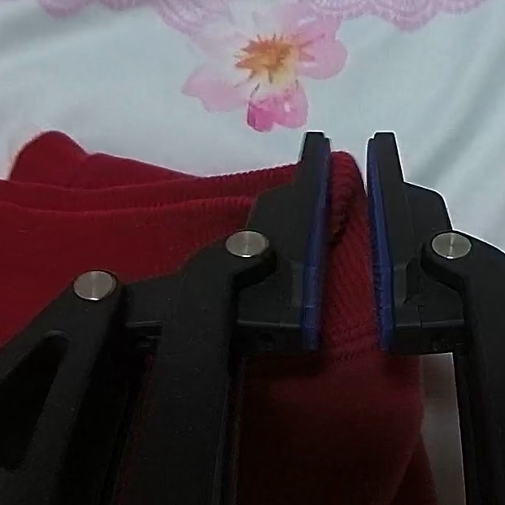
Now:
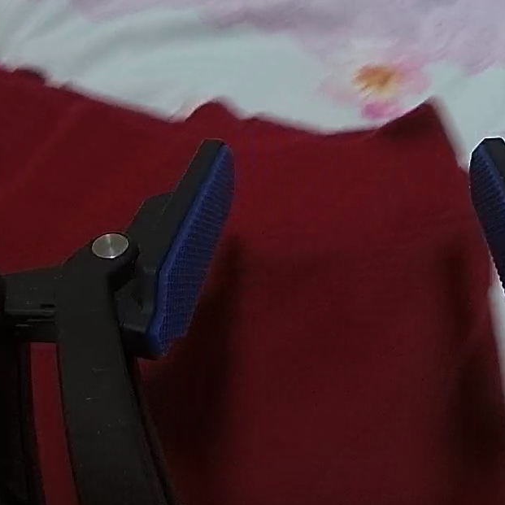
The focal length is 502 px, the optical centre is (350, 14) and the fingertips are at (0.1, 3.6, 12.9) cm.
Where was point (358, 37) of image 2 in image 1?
out of view
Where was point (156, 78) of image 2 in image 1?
out of view
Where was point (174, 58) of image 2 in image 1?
[14, 70]
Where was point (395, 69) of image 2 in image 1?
[296, 39]
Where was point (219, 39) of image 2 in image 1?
[65, 32]
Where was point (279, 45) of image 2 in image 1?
[137, 29]
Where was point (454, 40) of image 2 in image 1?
out of view
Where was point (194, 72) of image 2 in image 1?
[34, 87]
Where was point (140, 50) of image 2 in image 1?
out of view
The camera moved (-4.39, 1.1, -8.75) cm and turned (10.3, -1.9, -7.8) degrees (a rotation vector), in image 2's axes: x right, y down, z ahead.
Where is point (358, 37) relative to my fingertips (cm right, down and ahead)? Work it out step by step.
Match in image 1: out of view, so can't triangulate
Depth by eye ~ 29.7 cm
Right of the camera = (x - centre x) * depth / focal length = (358 - 350) * 29.7 / 502 = 0.5 cm
Down from the camera = (y - centre y) * depth / focal length = (37 - 14) * 29.7 / 502 = 1.4 cm
Offset = (right, down, depth) - fingertips = (0.5, 1.4, 29.7) - (0.1, 3.6, 12.9) = (0.4, -2.2, 16.8) cm
Between the fingers? no
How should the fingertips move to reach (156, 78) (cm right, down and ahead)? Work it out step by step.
Match in image 1: out of view, so can't triangulate
Depth by eye ~ 25.1 cm
Right of the camera ~ -10.3 cm
Down from the camera ~ 3.4 cm
Offset = (right, down, depth) - fingertips = (-10.3, 3.4, 25.1) - (0.1, 3.6, 12.9) = (-10.4, -0.2, 12.2) cm
Between the fingers? no
